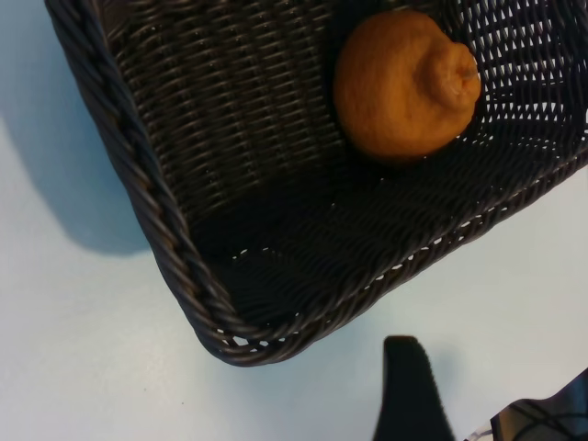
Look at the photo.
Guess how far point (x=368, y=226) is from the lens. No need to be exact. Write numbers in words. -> twenty-nine centimetres
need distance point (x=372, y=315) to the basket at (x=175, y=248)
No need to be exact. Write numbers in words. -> twenty-two centimetres
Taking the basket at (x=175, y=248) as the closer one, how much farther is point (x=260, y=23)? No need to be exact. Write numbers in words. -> eleven centimetres
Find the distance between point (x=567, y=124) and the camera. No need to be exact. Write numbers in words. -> thirty-four centimetres
